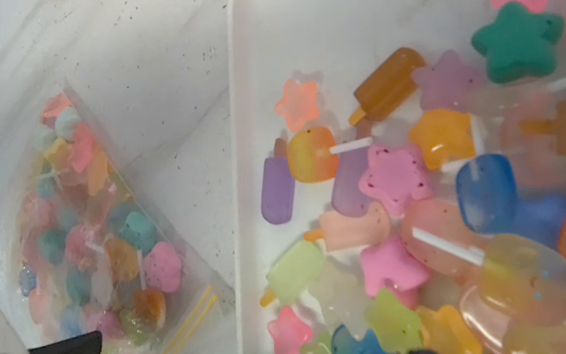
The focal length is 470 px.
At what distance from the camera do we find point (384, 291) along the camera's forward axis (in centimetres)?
17.7

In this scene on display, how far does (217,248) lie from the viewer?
9.69 inches

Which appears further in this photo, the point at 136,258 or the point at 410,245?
the point at 136,258

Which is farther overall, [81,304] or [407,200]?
[81,304]

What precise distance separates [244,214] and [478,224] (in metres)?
0.10

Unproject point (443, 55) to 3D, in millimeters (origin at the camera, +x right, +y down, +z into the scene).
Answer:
(54, -41, 174)

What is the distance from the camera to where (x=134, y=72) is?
284mm

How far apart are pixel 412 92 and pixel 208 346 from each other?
0.16m

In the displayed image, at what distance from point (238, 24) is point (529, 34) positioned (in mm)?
121

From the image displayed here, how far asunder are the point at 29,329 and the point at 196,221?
0.21 metres

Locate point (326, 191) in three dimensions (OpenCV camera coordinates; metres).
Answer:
(0.016, 0.004, 0.203)

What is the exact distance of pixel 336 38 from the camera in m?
0.20

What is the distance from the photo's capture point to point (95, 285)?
0.28m

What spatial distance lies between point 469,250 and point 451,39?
67 mm

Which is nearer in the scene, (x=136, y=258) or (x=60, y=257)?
(x=136, y=258)

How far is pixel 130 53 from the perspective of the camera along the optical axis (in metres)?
0.29

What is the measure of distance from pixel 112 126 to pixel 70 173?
4.3 centimetres

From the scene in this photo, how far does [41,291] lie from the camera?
1.075ft

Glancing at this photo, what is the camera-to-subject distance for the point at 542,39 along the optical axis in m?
0.15

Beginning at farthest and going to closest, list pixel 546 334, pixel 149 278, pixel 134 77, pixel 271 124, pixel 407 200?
pixel 134 77 > pixel 149 278 > pixel 271 124 > pixel 407 200 > pixel 546 334

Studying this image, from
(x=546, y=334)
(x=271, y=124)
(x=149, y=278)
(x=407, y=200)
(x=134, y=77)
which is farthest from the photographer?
(x=134, y=77)

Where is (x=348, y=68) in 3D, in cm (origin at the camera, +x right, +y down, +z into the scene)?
(2.6, -4.2, 19.7)

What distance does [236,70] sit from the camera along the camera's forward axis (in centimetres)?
22.2
